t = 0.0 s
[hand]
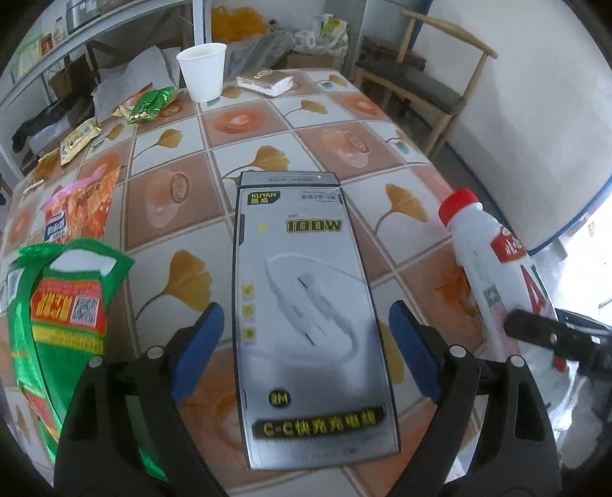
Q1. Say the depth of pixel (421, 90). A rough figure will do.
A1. I'd estimate 60 centimeters.

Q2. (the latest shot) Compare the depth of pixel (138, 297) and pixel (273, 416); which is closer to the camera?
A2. Pixel (273, 416) is nearer the lens.

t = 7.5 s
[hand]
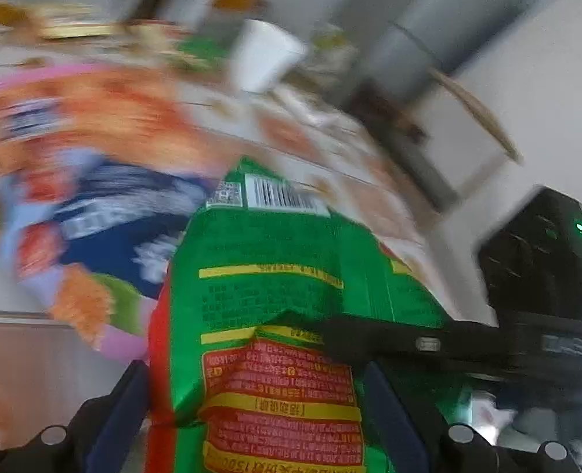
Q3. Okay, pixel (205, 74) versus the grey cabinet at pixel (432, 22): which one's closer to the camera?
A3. Pixel (205, 74) is nearer the lens.

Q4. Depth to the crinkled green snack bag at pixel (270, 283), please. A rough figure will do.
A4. 13 centimeters from the camera.

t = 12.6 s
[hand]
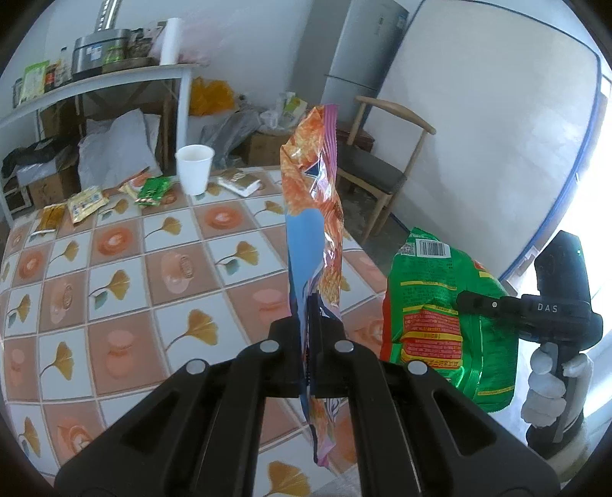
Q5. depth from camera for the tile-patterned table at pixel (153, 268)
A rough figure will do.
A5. 27 centimeters, roughly.

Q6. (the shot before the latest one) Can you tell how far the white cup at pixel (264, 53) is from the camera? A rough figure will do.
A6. 40 centimeters from the camera.

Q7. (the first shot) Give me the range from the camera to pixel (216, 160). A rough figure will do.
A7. Somewhere near 21 centimeters.

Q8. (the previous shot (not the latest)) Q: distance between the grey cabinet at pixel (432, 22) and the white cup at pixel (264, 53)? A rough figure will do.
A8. Close to 162 centimeters.

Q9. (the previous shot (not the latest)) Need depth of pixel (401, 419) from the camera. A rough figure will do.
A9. That's 8 centimeters.

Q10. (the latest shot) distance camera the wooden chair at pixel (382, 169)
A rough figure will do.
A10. 102 centimeters from the camera.

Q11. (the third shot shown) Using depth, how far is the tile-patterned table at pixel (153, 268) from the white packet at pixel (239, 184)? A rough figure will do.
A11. Around 24 centimeters.

